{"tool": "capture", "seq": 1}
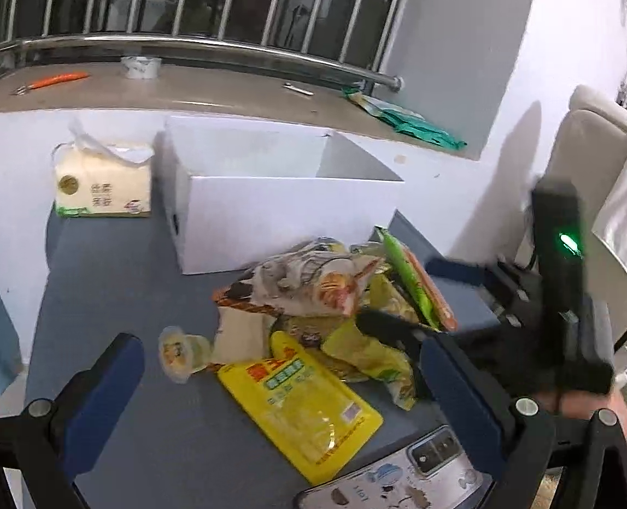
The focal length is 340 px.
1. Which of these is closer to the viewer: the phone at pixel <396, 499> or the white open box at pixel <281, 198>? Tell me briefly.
I'd say the phone.
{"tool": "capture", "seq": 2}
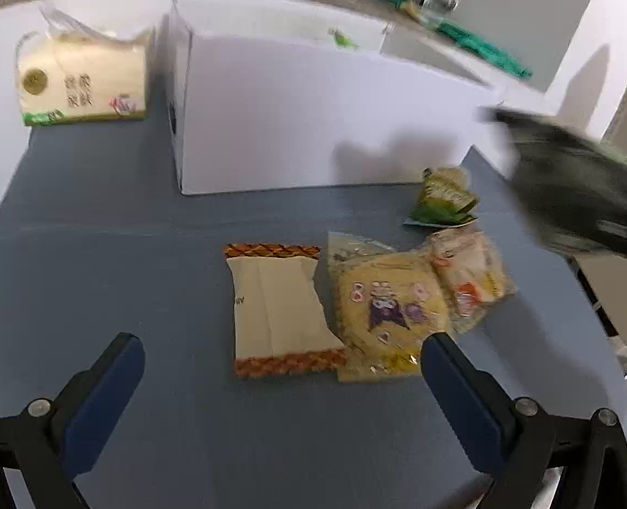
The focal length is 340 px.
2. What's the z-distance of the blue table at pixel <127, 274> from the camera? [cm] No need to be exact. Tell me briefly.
About 17 cm from the camera.
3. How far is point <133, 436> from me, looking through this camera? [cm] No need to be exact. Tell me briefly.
Estimated at 12 cm.
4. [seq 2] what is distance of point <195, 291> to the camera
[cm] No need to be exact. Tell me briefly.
18 cm, roughly.
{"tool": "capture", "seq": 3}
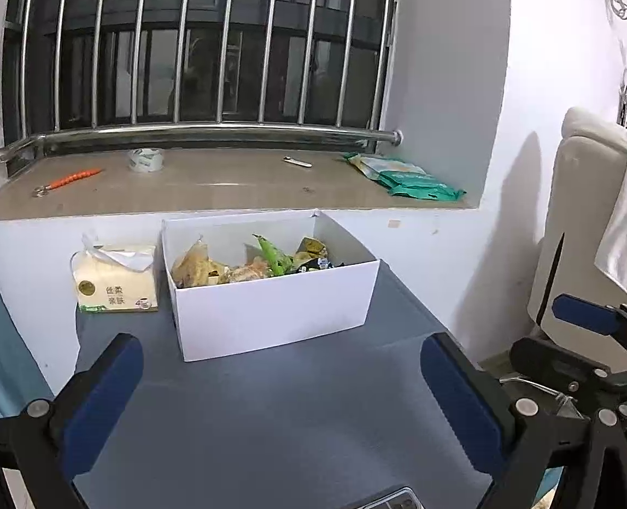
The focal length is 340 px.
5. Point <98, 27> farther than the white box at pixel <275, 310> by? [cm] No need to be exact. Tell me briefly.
19 cm, approximately.
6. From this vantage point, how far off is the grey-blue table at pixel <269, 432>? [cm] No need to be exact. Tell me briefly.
The depth is 34 cm.
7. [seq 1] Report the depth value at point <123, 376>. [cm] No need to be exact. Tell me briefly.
9 cm.
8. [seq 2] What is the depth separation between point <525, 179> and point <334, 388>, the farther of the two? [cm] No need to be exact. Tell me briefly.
My estimate is 5 cm.
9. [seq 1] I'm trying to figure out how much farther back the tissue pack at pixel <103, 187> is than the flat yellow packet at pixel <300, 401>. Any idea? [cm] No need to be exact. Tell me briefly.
10 cm farther.
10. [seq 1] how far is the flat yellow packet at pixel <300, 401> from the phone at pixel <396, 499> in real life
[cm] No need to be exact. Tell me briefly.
Somewhere around 12 cm.
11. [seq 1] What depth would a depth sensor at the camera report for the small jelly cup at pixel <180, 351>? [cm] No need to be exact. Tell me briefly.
It's roughly 24 cm from the lens.
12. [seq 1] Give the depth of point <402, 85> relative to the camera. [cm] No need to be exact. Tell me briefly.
It's about 102 cm away.
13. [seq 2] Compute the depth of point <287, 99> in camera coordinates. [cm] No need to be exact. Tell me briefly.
20 cm or so.
